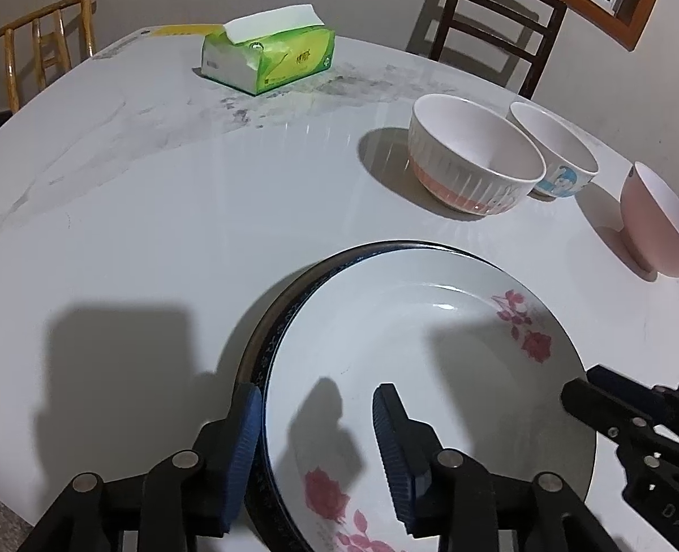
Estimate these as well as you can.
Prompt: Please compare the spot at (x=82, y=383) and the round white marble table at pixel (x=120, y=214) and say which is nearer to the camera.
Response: The spot at (x=82, y=383) is closer to the camera.

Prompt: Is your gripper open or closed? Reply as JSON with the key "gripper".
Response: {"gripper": "open"}

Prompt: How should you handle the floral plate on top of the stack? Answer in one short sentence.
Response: Grip it gently by the rim and keep it level so it doesn't slip or chip.

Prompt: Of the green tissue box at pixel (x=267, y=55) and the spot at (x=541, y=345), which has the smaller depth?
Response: The spot at (x=541, y=345) is closer to the camera.

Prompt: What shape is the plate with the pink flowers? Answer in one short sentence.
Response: It is round and shallow.

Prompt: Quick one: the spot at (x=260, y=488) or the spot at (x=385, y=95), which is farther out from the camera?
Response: The spot at (x=385, y=95) is further away.

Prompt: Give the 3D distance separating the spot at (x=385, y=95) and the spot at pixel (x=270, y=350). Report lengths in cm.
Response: The distance is about 35.6 centimeters.

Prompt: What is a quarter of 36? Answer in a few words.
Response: It is nine.

